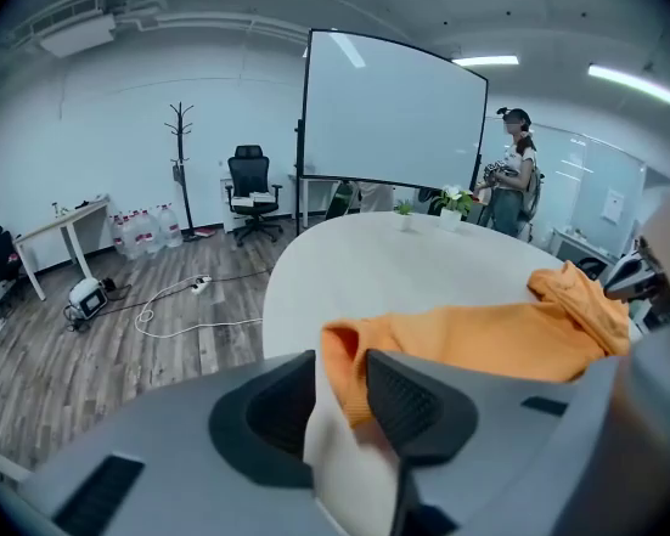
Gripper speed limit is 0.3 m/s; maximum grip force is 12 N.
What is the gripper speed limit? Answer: 0.3 m/s
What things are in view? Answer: Orange cloth, gripper, white table, potted plants, whiteboard, office chair, coat rack, water bottles, cables, person
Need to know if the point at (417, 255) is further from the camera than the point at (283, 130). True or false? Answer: false
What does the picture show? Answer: A gripper holds an orange cloth over a white table in an office-like room, with a large whiteboard and a standing person in the background.
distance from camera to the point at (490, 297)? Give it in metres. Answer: The camera is 0.24 m from the point at (490, 297).
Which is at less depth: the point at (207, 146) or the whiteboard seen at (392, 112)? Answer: The whiteboard seen at (392, 112) is nearer.
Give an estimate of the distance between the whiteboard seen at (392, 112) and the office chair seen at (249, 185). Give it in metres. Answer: 1.88 m or so.
